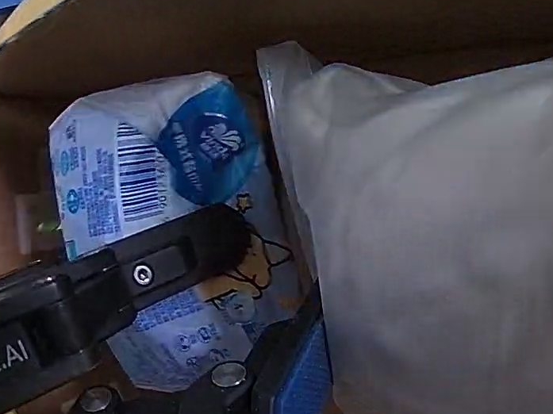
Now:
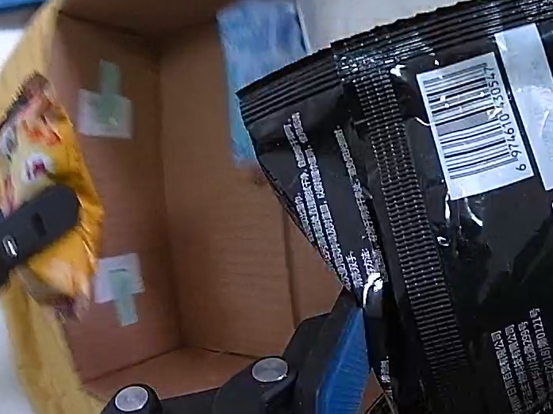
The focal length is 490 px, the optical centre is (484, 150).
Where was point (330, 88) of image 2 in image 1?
moved
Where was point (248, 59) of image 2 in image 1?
hidden
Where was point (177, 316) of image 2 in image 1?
out of view
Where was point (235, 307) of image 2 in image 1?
out of view
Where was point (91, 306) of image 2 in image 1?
out of view
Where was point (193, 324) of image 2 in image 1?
out of view
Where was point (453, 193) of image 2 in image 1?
out of view
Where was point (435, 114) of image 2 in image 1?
out of view
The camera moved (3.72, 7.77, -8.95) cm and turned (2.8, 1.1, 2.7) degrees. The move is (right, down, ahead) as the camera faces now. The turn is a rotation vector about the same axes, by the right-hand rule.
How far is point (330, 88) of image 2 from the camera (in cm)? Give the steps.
Same point in image 1: it moved, so can't triangulate
Estimated depth: about 10.0 cm
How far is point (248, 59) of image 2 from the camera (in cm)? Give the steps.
Same point in image 1: hidden, so can't triangulate
Estimated depth: about 23.3 cm
